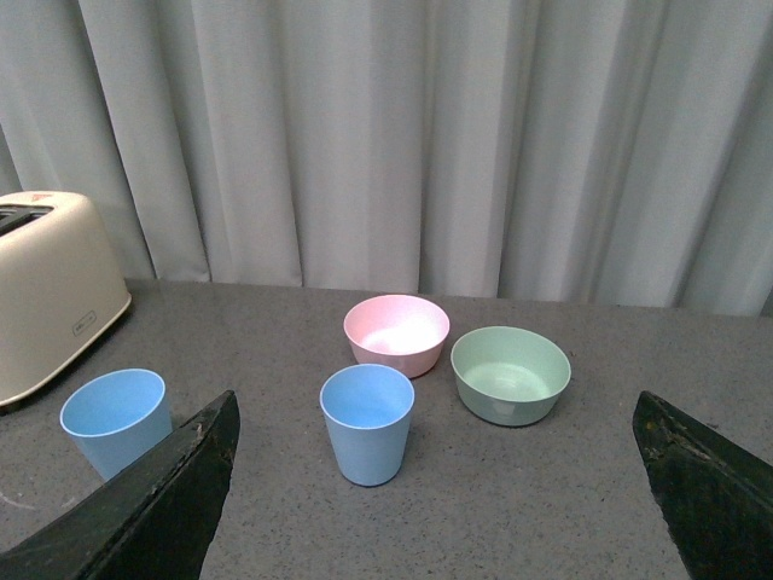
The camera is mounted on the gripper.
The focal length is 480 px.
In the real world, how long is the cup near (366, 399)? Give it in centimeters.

10.2 cm

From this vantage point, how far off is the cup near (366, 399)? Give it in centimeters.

43.6 cm

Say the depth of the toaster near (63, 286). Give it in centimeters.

52.4 cm

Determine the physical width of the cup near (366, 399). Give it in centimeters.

6.3 cm

